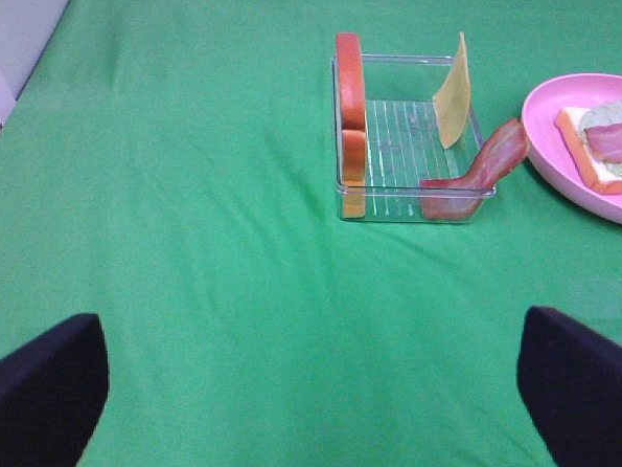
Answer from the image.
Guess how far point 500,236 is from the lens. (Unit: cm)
Point 500,236 sits about 45.4 centimetres away.
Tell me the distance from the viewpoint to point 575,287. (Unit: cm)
Estimated at 42.5 centimetres.
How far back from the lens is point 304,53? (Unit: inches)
About 24.2 inches.
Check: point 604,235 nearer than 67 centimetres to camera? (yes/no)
yes
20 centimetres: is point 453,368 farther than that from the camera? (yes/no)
yes
